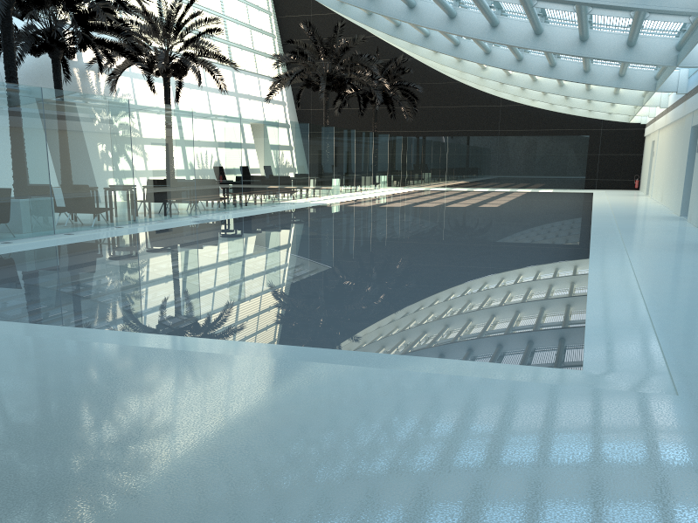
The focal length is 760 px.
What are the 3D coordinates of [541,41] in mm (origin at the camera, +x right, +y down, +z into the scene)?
(4118, -4659, 17441)

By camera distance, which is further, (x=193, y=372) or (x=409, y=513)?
(x=193, y=372)

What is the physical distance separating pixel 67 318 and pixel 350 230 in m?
9.80

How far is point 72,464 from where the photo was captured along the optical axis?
11.2 ft

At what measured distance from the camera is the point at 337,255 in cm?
1202

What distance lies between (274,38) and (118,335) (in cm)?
4008

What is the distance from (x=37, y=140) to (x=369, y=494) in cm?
1279

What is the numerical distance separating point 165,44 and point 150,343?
2192 centimetres

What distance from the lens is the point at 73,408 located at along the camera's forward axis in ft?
13.9

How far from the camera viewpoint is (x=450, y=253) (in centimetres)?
1237

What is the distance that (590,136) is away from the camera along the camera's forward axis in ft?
134

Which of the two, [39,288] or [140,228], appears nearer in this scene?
[39,288]

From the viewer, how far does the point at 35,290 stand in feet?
27.9

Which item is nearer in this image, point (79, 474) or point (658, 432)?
point (79, 474)

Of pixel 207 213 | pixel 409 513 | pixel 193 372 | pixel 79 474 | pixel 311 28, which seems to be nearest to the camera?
pixel 409 513

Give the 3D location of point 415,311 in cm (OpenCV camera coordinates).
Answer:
(65, 49, 749)

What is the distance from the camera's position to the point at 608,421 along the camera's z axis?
414 cm

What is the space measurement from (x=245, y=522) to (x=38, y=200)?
12655mm

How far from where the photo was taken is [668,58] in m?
16.8

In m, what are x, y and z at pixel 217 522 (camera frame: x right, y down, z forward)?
(-0.52, 1.01, 2.85)

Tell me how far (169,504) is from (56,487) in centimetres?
55

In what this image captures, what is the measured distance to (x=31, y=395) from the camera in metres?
4.45

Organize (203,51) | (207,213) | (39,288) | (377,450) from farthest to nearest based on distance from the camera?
(203,51) > (207,213) > (39,288) > (377,450)
